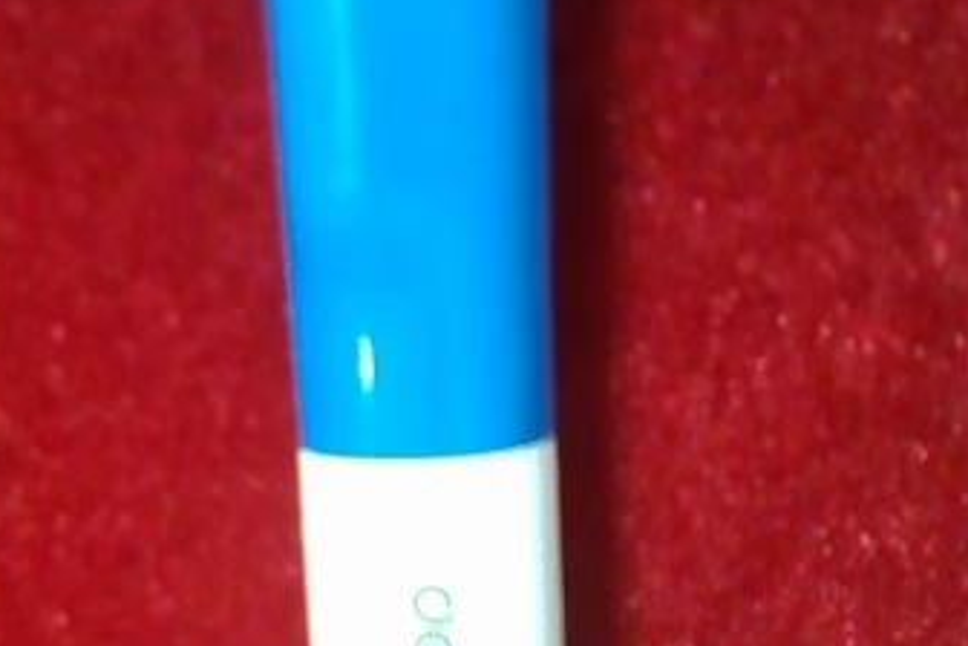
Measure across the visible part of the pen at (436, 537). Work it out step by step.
Physical size ~ 1.5 cm
Edges: (303, 542), (557, 534)
Size in pixels = sqrt((557 - 303)**2 + (542 - 534)**2) = 254 px
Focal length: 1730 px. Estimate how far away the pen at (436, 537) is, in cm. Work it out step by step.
Depth = focal length * physical size / size in pixels = 1730 * 1.5 / 254 = 10.2 cm
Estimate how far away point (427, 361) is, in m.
0.098
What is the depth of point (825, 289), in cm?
11.7
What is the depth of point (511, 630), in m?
0.105
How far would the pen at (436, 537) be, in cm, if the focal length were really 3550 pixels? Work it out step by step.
Depth = focal length * physical size / size in pixels = 3550 * 1.5 / 254 = 21.0 cm
